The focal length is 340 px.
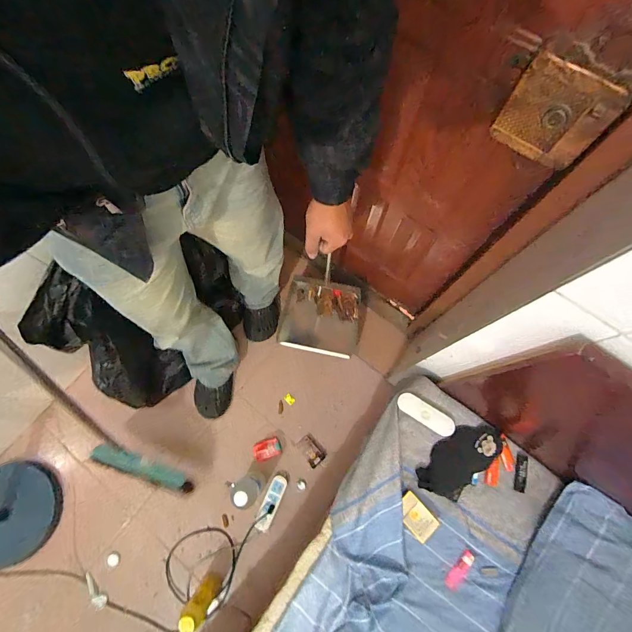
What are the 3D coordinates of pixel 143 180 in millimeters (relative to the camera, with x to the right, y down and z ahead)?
(-217, -170, 425)

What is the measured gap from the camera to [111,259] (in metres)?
0.524

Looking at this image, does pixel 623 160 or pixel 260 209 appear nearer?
pixel 623 160

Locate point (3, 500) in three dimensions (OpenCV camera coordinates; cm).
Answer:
(-93.5, 55.0, 101.4)

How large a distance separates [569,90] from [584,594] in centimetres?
83.3

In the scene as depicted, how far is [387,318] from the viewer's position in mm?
1261

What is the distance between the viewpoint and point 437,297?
1029 mm

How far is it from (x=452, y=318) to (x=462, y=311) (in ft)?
0.168

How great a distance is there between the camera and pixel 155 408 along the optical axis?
3.791ft

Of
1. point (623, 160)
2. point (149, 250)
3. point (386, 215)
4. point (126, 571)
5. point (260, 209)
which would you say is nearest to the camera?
point (623, 160)

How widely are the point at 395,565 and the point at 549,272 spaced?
0.643 meters

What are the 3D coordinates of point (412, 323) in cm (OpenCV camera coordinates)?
(34.3, 2.6, 120.2)

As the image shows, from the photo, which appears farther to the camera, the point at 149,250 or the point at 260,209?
the point at 260,209

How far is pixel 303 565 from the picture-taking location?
0.697 m

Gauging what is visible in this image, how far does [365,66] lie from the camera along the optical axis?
38.3cm

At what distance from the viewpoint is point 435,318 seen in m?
1.037

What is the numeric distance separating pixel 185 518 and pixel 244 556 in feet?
0.716

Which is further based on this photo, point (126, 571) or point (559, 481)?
point (126, 571)

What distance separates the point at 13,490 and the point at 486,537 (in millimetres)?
1329

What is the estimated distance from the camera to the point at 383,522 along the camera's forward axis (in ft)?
2.241

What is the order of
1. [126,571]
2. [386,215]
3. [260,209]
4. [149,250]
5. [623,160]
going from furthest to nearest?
[126,571], [386,215], [260,209], [149,250], [623,160]

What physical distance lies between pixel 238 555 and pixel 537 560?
0.793 metres

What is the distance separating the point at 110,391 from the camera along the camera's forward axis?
0.993 m
